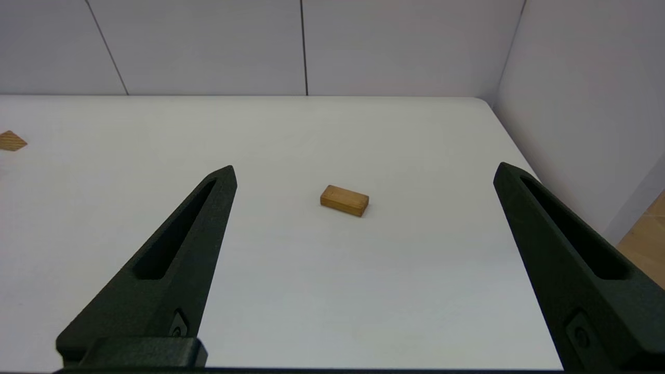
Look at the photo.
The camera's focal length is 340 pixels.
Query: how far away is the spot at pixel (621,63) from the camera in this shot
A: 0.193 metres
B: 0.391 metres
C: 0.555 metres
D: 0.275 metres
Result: B
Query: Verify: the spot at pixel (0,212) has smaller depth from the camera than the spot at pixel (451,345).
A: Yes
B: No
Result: B
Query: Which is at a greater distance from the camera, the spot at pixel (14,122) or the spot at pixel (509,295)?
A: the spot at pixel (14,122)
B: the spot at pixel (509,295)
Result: A
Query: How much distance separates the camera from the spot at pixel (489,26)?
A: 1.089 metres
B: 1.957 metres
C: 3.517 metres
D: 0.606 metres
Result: D
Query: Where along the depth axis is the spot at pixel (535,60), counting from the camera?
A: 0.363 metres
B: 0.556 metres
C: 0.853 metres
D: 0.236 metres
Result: B
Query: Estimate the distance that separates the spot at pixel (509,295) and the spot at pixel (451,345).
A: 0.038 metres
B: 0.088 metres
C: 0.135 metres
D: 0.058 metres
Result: B
